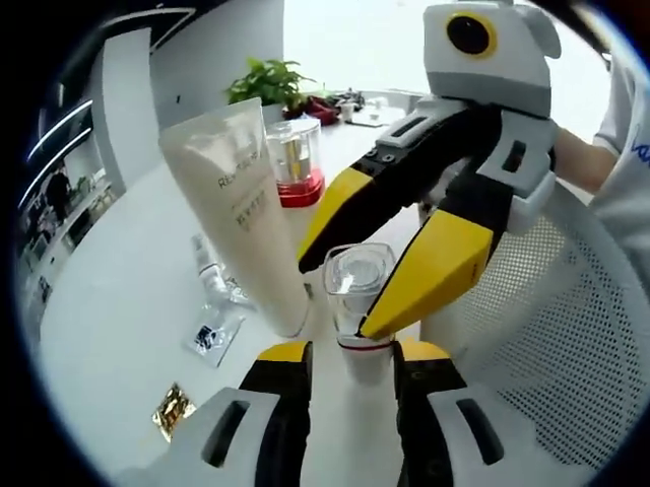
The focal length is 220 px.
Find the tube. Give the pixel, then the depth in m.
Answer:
[241, 213], 0.079 m

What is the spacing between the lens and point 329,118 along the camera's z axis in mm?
771

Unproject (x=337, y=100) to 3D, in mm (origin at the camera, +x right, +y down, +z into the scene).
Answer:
(-53, -897, 1064)

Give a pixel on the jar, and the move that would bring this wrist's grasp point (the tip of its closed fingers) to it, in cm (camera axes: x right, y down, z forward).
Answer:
[295, 160], offset (-2.7, -10.3, -0.9)

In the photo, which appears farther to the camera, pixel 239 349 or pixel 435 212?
pixel 239 349

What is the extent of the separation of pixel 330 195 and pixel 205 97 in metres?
3.02

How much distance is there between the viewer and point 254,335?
185 mm

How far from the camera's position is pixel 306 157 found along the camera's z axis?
11.8cm

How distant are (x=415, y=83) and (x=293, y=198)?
2.24m

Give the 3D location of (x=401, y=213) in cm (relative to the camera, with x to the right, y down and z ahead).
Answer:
(8.5, -5.7, 32.1)

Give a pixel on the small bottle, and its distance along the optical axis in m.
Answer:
(358, 304), 0.078 m

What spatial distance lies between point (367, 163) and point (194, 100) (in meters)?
3.16

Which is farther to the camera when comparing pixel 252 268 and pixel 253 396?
pixel 252 268

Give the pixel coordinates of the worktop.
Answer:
(112, 295)

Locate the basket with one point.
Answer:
(548, 335)

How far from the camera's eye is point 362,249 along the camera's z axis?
0.278 ft

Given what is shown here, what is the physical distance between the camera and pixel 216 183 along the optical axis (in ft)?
0.21

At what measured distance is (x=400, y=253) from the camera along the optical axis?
0.26 metres

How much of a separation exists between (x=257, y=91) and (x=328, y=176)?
23.28 inches

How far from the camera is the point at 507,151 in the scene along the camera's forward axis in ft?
0.20

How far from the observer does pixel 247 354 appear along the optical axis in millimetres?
170

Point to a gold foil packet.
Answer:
(173, 412)

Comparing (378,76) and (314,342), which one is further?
(378,76)
